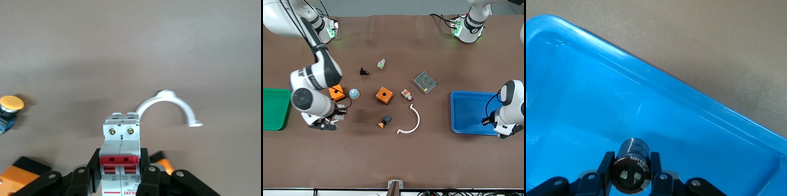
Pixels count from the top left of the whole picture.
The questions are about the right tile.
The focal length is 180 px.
- Find the true width of the capacitor located at column 631, row 166.
- 2.8 cm
- From the camera, how far is the capacitor located at column 631, row 166?
- 13.4 cm
